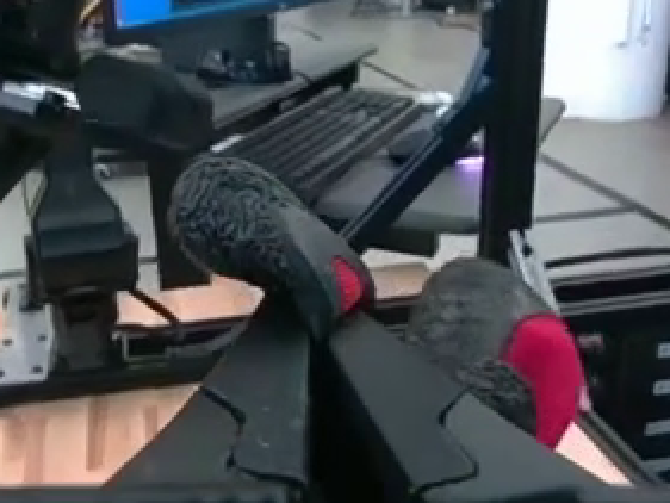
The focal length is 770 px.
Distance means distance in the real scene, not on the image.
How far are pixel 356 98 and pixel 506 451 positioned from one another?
3.717 feet

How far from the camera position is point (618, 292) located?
2.543 ft

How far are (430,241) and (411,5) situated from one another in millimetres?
4538

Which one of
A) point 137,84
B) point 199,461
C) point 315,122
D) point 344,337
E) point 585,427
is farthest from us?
point 315,122

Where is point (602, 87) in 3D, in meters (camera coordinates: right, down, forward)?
(1.375, -0.864, 4.159)

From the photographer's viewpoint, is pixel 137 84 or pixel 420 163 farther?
pixel 420 163

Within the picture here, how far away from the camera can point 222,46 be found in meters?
1.07

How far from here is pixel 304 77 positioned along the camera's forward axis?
3.755 ft

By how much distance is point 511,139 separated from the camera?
2.104 ft

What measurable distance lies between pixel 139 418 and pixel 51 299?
0.12 metres

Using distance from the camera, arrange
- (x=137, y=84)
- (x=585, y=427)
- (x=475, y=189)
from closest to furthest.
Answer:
(x=137, y=84) → (x=585, y=427) → (x=475, y=189)

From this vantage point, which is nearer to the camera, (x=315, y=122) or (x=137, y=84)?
(x=137, y=84)

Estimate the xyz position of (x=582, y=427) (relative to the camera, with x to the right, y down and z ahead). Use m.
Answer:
(0.179, 0.128, 0.603)

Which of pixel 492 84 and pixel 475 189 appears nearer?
pixel 492 84

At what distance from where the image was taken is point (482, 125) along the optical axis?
2.078 feet

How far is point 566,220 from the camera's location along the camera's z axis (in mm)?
3135

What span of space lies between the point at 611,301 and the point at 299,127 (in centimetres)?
45.6

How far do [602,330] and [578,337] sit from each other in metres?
0.02

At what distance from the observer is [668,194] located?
3362 mm

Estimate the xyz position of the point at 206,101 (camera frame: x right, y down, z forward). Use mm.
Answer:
(-54, -63, 318)

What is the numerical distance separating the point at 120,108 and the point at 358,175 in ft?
2.12

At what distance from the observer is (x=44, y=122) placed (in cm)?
30.6

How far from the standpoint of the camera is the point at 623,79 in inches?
163.27
